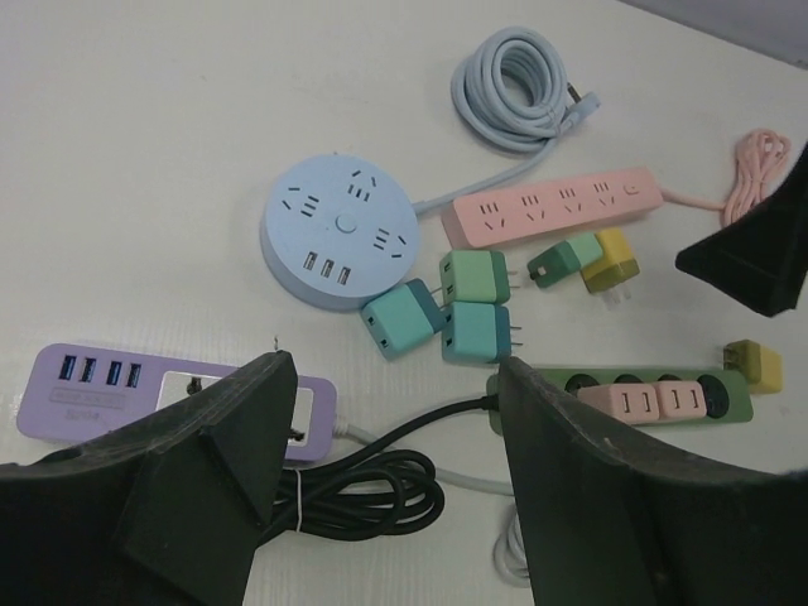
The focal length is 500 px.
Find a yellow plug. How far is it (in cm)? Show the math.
Location: (615, 268)
Edge pixels: (580, 272), (629, 247)
Apparent size = √((629 − 580)² + (272 − 247)²) = 55 px
True size ≈ 4.4 cm
Distance = focal length × true size ÷ apparent size = 500 × 4.4 ÷ 55 = 40.0 cm
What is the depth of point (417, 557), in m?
0.319
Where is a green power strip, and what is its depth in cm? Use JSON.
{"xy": [727, 398], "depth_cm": 41.7}
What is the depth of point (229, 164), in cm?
35.0
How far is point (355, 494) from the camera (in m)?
0.309
